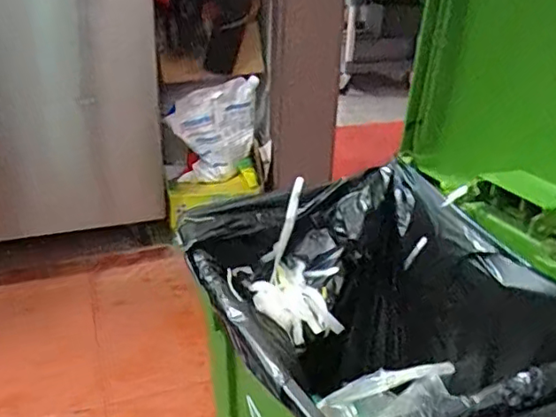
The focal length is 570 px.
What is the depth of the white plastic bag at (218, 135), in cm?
169.4
